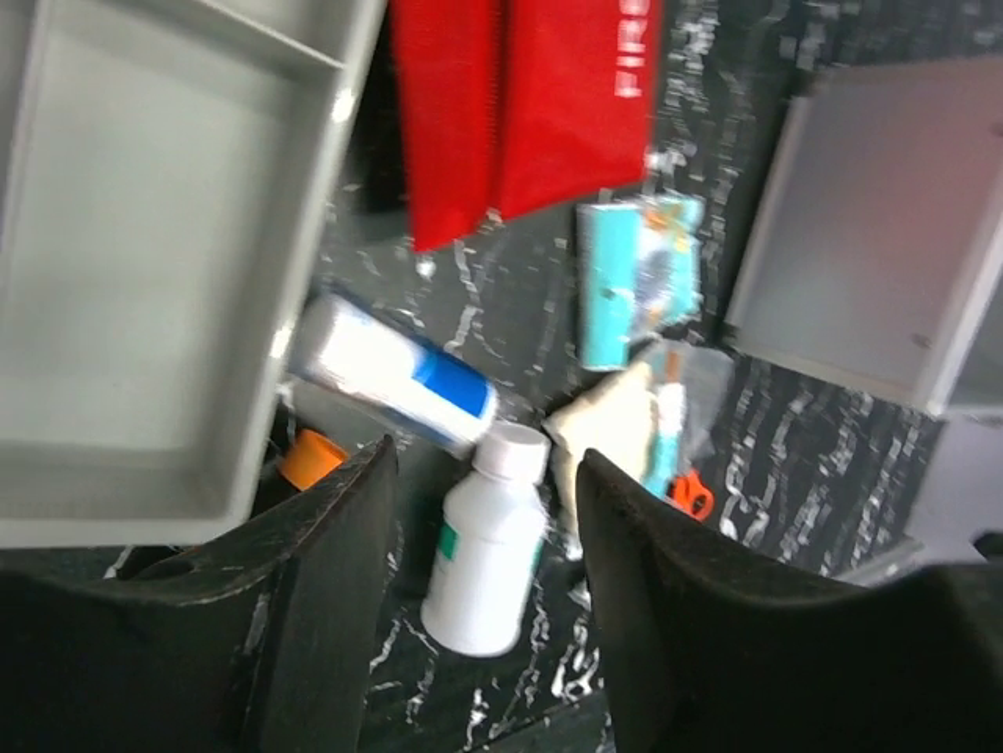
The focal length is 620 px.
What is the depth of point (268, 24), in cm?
18.5
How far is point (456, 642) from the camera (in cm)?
27.1
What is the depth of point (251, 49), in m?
0.17
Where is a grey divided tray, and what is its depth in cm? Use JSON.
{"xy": [176, 129], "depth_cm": 18.0}
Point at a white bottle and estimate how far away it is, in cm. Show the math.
Location: (496, 516)
Edge pixels: (465, 653), (514, 424)
Apparent size = √((514 − 465)² + (653 − 424)²) = 234 px
Real size ≈ 10.4 cm
Depth = focal length × real size ÷ apparent size = 620 × 10.4 ÷ 234 = 27.6 cm
